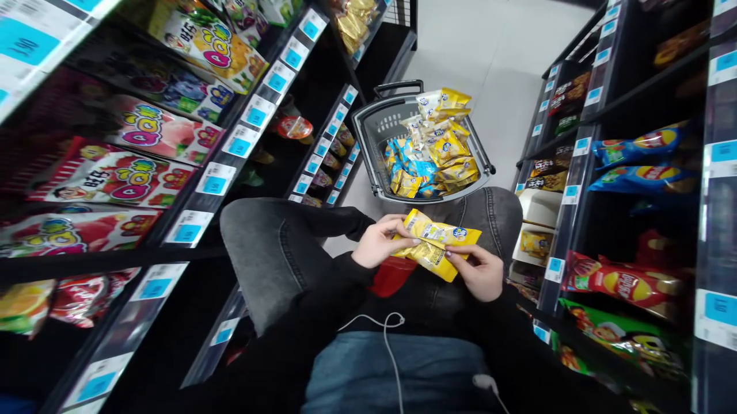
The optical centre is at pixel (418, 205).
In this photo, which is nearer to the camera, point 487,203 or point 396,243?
point 396,243

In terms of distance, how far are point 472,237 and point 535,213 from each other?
699mm

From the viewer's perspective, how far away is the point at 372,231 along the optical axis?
0.27 m

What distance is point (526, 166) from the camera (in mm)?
913

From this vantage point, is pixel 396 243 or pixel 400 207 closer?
pixel 396 243

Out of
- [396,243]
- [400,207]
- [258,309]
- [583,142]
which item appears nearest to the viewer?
[396,243]

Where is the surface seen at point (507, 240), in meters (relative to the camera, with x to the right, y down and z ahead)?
(0.164, 0.085, 0.339)

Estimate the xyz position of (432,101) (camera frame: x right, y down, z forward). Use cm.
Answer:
(4.7, -43.5, 58.2)

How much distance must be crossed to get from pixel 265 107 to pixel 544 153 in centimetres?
105.7

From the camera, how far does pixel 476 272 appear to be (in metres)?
0.25

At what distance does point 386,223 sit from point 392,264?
22.2cm

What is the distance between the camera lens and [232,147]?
37.3 cm

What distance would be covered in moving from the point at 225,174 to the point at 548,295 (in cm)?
85.5

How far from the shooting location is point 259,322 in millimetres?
292

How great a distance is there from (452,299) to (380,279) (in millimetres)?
192

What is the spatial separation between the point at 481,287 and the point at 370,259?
15.5cm

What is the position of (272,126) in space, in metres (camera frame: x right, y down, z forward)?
(-0.412, -0.296, 0.523)

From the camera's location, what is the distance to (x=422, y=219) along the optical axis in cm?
28.9

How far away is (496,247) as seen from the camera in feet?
1.06

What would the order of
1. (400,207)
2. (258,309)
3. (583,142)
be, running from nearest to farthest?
1. (258,309)
2. (583,142)
3. (400,207)

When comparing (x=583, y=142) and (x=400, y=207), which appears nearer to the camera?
(x=583, y=142)

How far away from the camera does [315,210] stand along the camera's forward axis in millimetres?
514

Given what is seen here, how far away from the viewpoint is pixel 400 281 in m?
0.42
